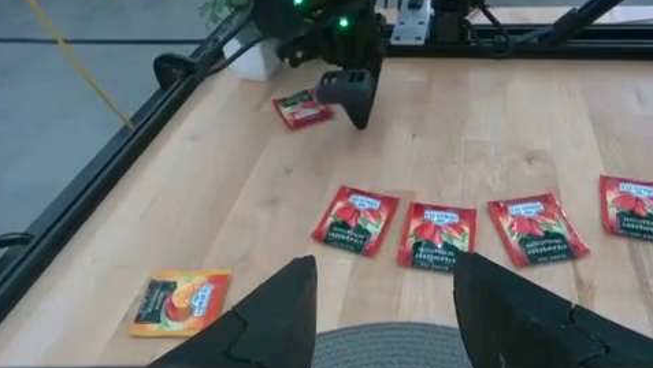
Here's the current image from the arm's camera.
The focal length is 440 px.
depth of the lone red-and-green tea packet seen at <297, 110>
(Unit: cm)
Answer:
59.5 cm
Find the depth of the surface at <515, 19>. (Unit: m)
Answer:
0.708 m
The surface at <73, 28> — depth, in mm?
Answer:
3434 mm
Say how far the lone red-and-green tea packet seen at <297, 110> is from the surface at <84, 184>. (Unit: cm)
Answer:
27.1 cm
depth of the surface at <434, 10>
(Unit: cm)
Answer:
63.6 cm
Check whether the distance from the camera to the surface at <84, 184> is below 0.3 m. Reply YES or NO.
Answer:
NO
